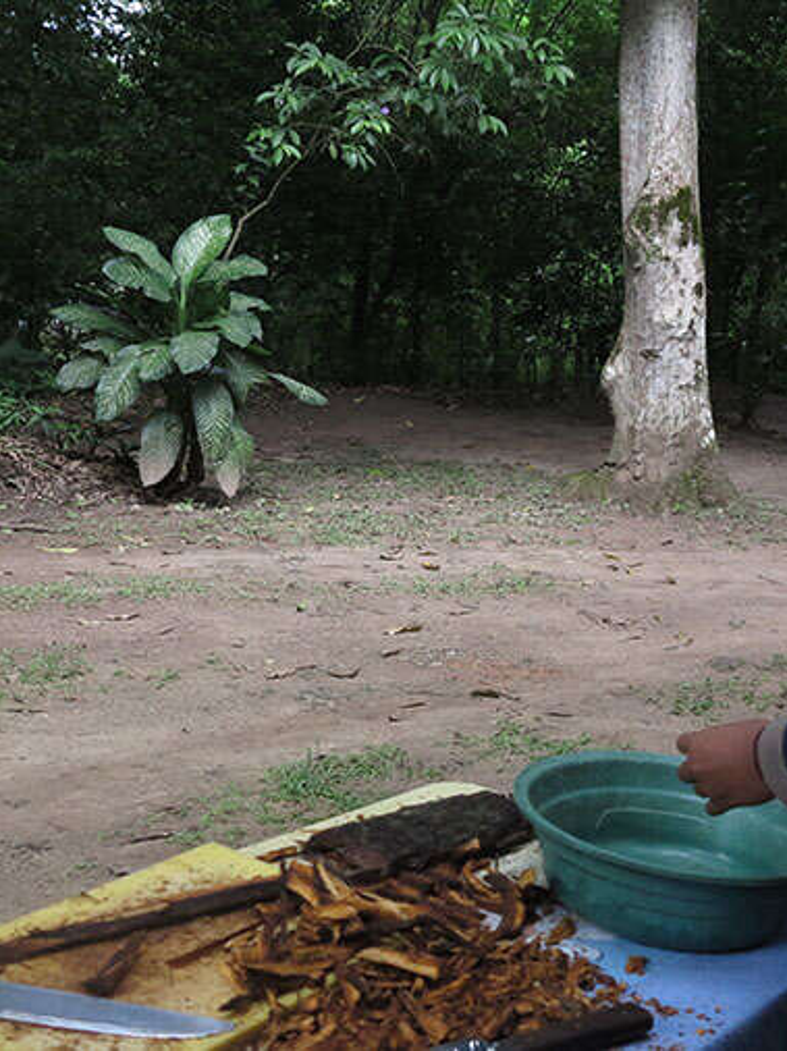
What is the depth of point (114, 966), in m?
1.663
